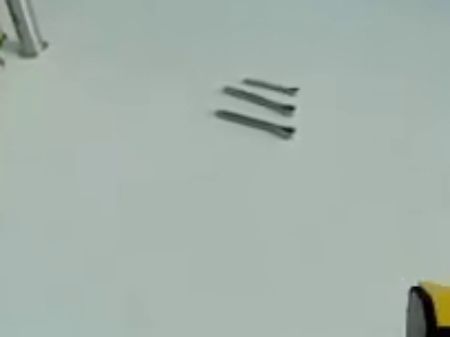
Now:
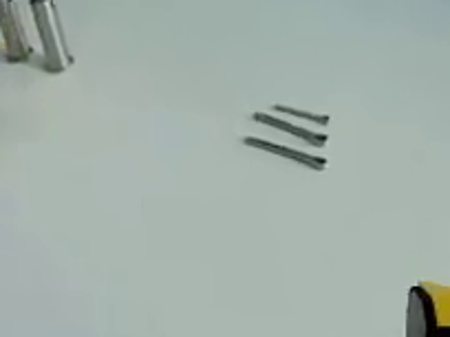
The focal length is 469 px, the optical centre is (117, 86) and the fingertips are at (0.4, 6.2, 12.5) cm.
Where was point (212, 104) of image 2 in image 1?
[186, 82]
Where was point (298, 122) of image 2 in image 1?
[267, 94]
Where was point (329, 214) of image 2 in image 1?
[300, 185]
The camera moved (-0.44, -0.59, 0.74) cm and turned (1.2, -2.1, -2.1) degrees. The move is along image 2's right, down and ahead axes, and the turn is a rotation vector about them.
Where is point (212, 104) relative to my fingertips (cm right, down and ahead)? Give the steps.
In image 1: (186, 82)
Lens distortion: small
Without the rotation = (186, 82) rotated by (-1.2, 2.1, 2.1) degrees = (204, 95)
Disparity in y = 95 − 104 = -9 px, too small to triangulate
Depth by eye ≈ 31.7 cm
Right of the camera = (x − centre x) × depth ÷ focal length = (212 − 117) × 31.7 ÷ 469 = 6.4 cm
Down from the camera = (y − centre y) × depth ÷ focal length = (104 − 86) × 31.7 ÷ 469 = 1.2 cm
Offset = (right, down, depth) − fingertips = (6.4, 1.2, 31.7) − (0.4, 6.2, 12.5) = (6.0, -5.0, 19.2) cm
Between the fingers? no
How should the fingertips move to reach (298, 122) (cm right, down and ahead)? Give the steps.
In image 1: (267, 94)
Lens distortion: large, but it has little effect on this depth
Without the rotation = (267, 94) rotated by (-1.2, 2.1, 2.1) degrees = (286, 110)
Disparity in x = 286 − 298 = -12 px
Pixels from centre = 286 − 117 = 169 px
Depth = (focal length × move right − pixels from centre × move ahead) ÷ disparity = (469 × (-0.44) − 169 × 0.74) ÷ (-12) = (-206.36 − 125.06) ÷ (-12) = -331.42 ÷ (-12) = 27.6 cm
Right of the camera ≈ 11.2 cm
Down from the camera ≈ 2.2 cm
Offset = (right, down, depth) − fingertips = (11.2, 2.2, 27.6) − (0.4, 6.2, 12.5) = (10.8, -4.0, 15.1) cm
Between the fingers? no
